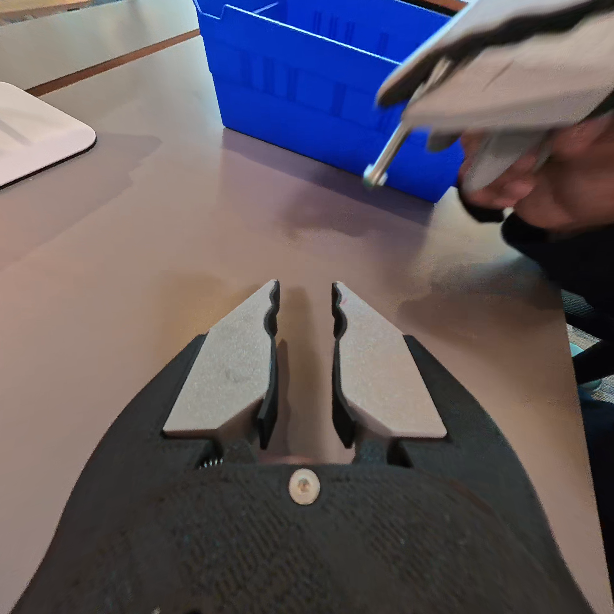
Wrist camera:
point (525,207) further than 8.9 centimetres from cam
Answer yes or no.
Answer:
yes
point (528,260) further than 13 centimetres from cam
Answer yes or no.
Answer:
yes
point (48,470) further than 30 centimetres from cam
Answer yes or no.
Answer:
no
